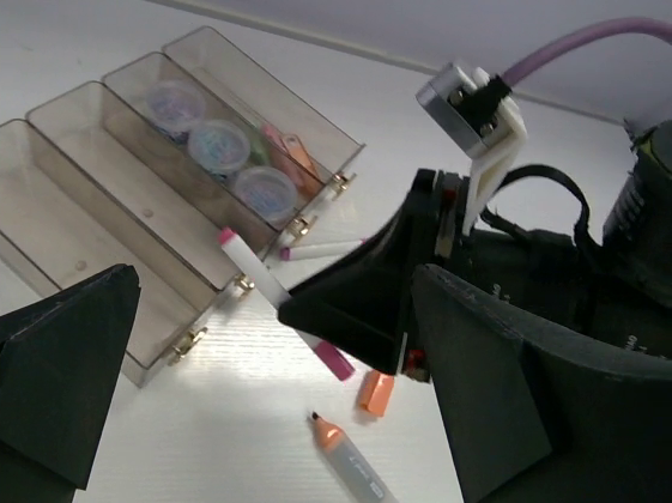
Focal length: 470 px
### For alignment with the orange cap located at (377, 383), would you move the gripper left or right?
right

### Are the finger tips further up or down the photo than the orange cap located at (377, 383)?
up

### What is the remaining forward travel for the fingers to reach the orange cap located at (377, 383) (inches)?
about 2.8in

